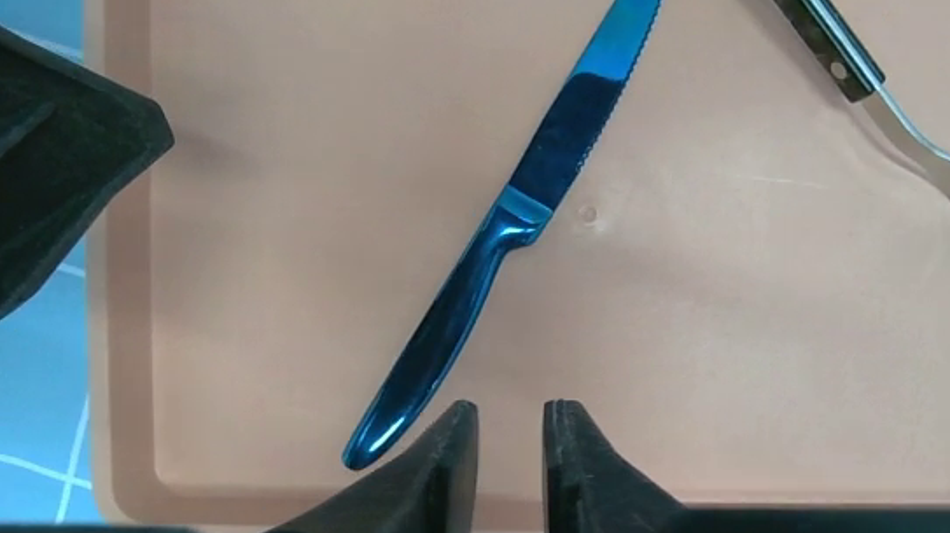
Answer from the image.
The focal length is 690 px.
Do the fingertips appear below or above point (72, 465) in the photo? above
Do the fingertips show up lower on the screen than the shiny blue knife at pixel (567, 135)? yes
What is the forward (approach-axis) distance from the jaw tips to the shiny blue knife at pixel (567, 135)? approx. 123 mm
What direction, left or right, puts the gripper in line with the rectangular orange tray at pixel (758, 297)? right
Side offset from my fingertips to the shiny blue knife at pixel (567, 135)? 17 mm to the right
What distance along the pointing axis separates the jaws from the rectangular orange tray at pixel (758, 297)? approx. 80 mm
